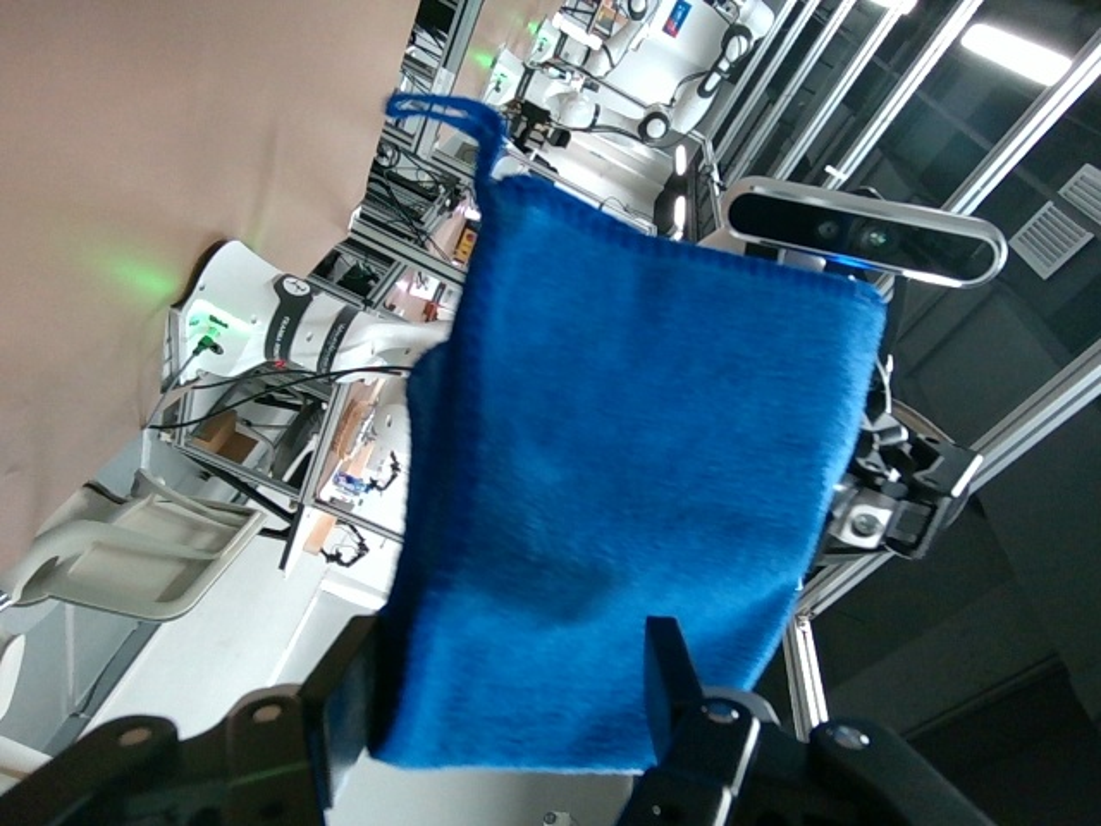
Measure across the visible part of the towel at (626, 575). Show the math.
Actual size ≈ 14.7 cm
Edge pixels: (621, 772), (636, 228)
Apparent size = √((636 - 621)² + (772 - 228)²) = 544 px
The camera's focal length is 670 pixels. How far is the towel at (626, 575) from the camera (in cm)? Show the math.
Distance from the camera = focal length × actual size / apparent size = 670 × 14.7 / 544 = 18.1 cm
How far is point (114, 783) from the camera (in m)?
0.10
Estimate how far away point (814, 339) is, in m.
0.17
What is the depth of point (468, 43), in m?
1.94
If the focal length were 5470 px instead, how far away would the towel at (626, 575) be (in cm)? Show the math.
Distance from the camera = focal length × actual size / apparent size = 5470 × 14.7 / 544 = 147.8 cm
